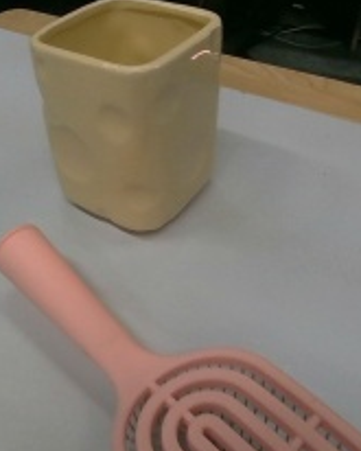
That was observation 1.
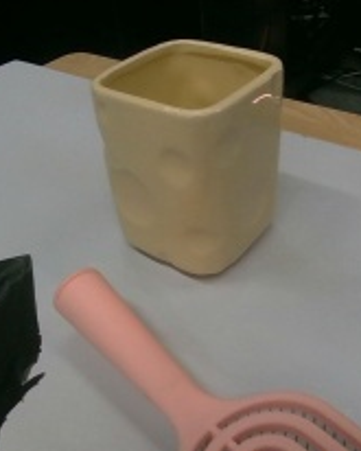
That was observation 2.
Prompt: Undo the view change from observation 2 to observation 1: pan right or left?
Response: left

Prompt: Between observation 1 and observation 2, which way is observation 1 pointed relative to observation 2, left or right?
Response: right

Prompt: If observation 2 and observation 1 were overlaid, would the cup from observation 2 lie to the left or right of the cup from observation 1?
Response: right

